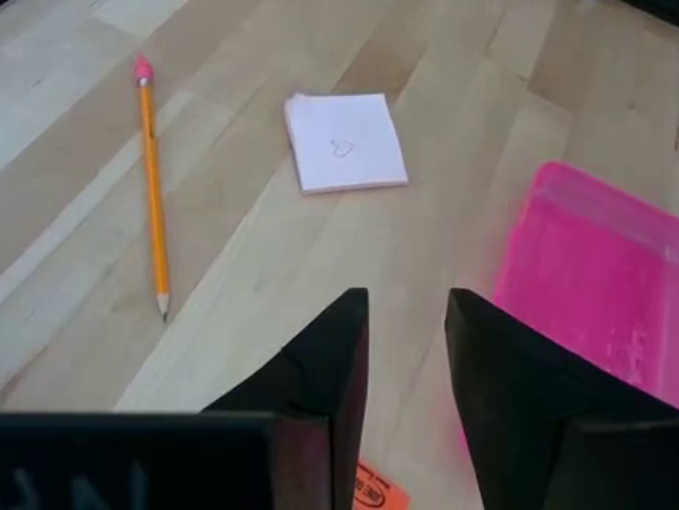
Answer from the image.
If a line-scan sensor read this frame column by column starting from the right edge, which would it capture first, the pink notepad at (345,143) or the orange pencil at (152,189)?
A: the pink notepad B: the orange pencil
A: the pink notepad
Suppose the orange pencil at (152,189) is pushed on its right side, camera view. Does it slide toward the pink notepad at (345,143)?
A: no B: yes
A: no
